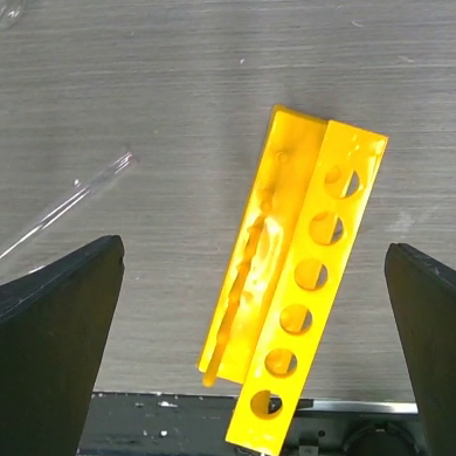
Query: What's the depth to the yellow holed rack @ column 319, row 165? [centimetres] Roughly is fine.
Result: 29 centimetres
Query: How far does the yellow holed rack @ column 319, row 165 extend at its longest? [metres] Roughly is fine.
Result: 0.22 metres
